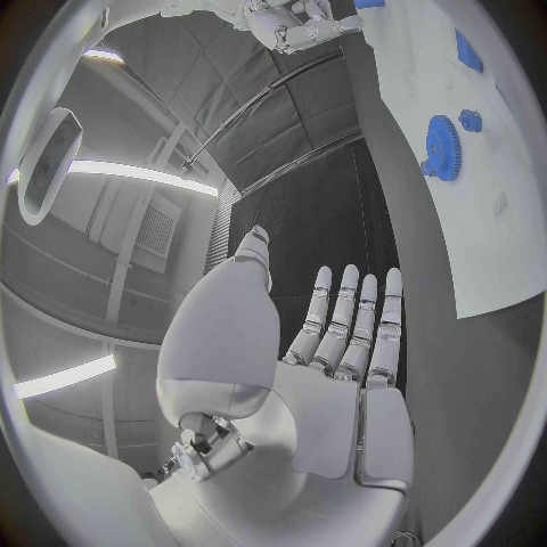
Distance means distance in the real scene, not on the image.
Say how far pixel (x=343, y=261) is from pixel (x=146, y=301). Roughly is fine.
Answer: ~198 cm
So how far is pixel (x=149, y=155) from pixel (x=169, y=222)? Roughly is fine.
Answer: ~82 cm
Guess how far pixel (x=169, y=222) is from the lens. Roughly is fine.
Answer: The camera is 171 cm from pixel (x=169, y=222).
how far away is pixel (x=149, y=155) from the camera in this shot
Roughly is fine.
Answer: Roughly 142 cm.
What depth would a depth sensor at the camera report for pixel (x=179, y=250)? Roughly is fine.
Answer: 183 cm or so.
